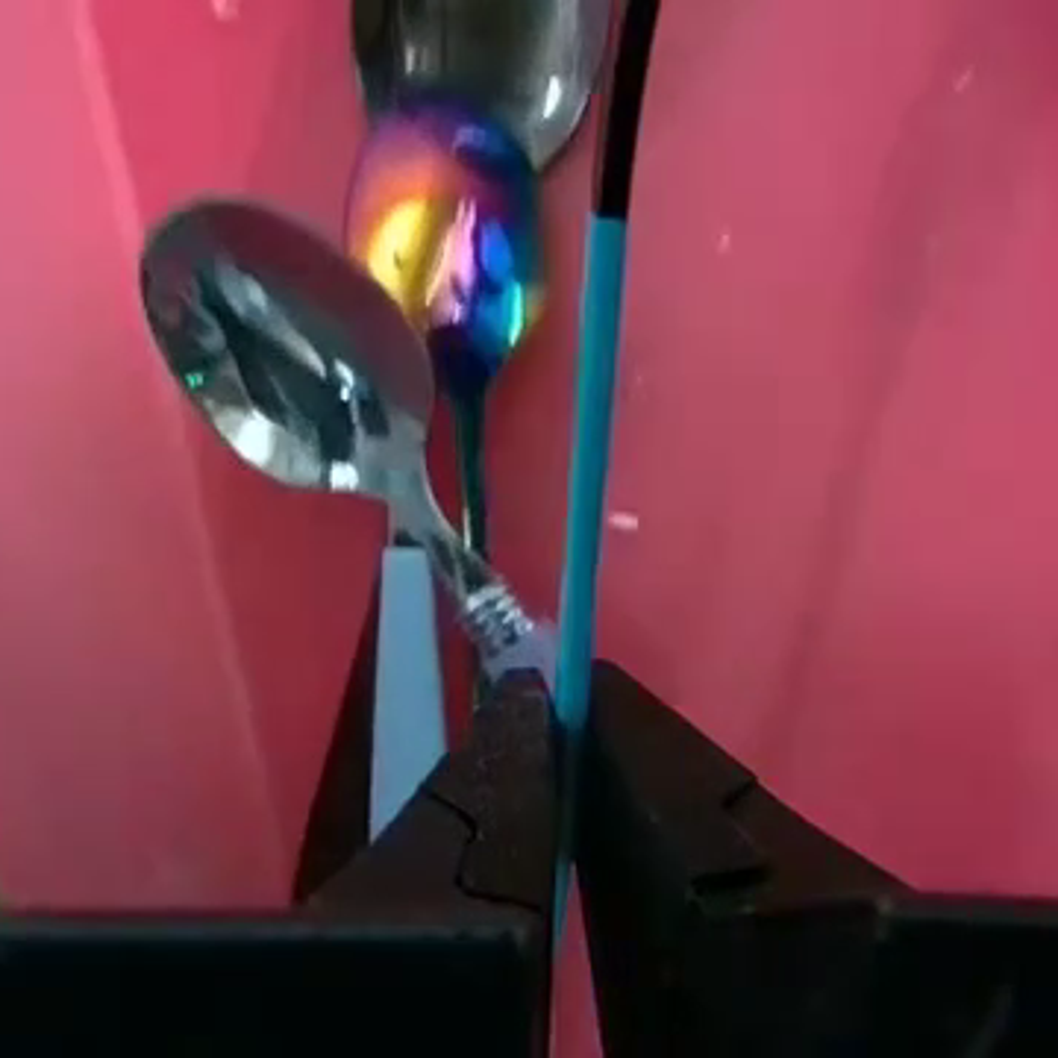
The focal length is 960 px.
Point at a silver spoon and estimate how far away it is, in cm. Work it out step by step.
Location: (512, 54)
Edge pixels: (362, 83), (592, 83)
Size in the image = 592 - 362 = 230 px
Physical size ≈ 3.9 cm
Depth = focal length · physical size / size in the image = 960 · 3.9 / 230 = 16.3 cm
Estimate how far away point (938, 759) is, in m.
0.16
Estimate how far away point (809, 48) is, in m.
0.16
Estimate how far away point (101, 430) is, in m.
0.18
